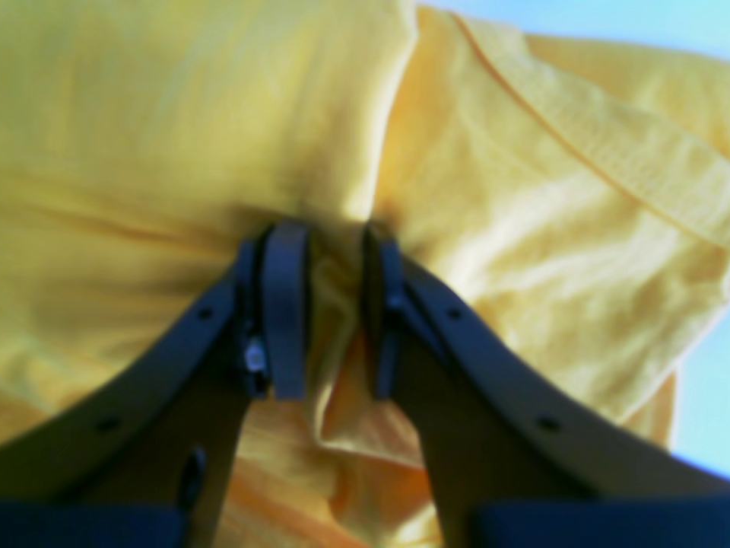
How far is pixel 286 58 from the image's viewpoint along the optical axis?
107 millimetres

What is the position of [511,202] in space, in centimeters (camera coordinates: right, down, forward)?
(3.8, -1.9, 11.3)

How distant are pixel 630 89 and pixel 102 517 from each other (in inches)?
5.83

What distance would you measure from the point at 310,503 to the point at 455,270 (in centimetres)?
8.1

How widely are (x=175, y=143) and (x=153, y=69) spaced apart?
0.021 meters

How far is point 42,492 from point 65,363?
0.090 metres

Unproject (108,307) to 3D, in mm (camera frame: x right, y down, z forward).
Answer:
(-74, 10, 114)

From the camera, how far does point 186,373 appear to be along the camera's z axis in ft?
0.213

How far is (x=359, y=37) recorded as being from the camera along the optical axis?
0.106 m

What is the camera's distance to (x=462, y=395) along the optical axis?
0.228 feet

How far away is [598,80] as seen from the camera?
0.393 feet

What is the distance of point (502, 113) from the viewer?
0.114 m

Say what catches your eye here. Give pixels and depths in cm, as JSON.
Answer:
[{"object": "T-shirt", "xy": [134, 153], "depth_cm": 10.9}]

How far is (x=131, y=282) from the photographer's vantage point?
0.374 feet

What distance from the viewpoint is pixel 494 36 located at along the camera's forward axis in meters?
0.115
